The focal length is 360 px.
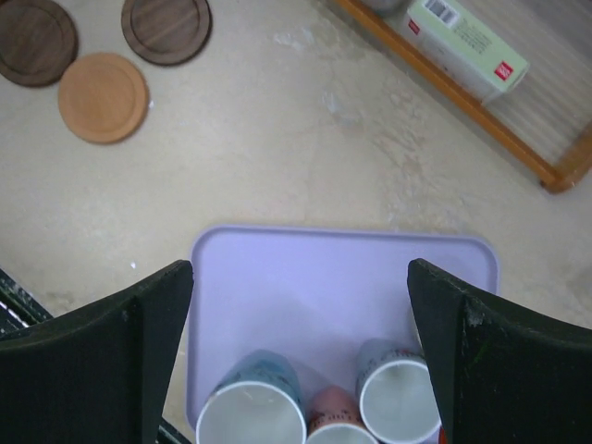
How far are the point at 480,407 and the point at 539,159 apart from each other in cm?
33.6

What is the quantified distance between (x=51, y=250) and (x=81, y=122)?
13.5 cm

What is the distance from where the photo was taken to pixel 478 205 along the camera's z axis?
0.37m

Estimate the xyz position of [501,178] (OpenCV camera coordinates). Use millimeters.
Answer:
(204, -49, 369)

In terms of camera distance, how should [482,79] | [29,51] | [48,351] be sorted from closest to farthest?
[48,351], [482,79], [29,51]

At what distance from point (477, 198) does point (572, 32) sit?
7.56 inches

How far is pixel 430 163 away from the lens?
0.37 meters

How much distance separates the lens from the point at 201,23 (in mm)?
360

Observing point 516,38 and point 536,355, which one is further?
point 516,38

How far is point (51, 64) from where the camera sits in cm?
36.0

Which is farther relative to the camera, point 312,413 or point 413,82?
point 413,82

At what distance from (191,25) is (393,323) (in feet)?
1.19

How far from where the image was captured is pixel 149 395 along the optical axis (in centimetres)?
10.7

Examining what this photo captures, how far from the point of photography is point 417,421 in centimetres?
29.8

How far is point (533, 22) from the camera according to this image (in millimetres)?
364

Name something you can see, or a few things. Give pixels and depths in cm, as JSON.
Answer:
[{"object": "lavender tray", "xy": [315, 295], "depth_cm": 36.9}]

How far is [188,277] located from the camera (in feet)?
0.47

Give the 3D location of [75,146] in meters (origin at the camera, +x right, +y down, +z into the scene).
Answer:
(-0.232, -0.082, 0.368)
